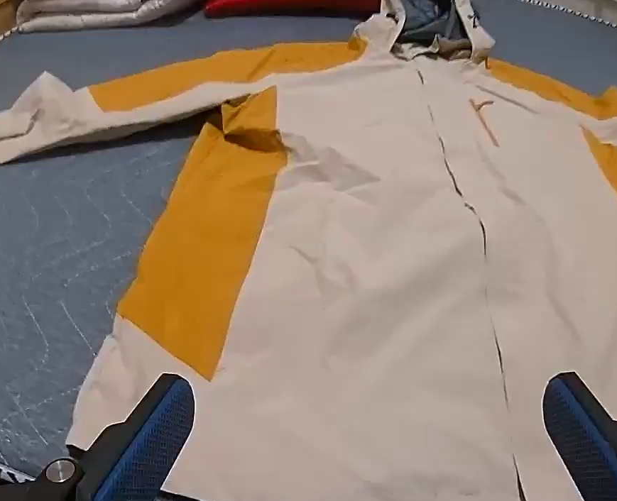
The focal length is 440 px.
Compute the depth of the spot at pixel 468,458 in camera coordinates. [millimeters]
~249 mm
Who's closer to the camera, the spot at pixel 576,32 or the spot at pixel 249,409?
The spot at pixel 249,409
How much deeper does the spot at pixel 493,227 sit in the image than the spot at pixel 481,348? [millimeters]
~77 mm
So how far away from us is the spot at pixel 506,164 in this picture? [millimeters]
~474 mm
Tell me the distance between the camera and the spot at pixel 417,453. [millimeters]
~254 mm
